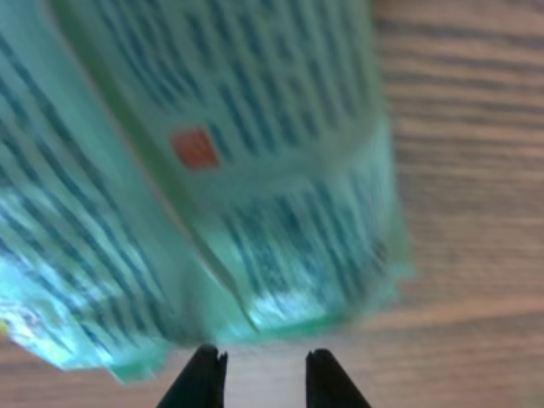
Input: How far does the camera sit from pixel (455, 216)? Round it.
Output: 10 cm
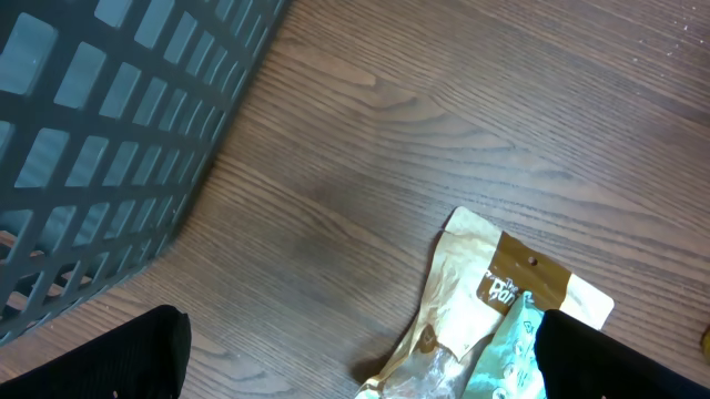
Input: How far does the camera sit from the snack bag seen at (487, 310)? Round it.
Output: 28 cm
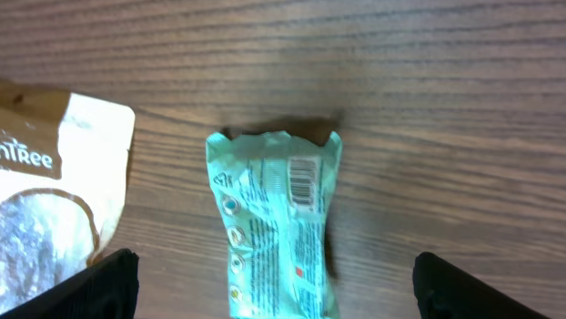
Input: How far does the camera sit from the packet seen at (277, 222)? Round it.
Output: 17 cm
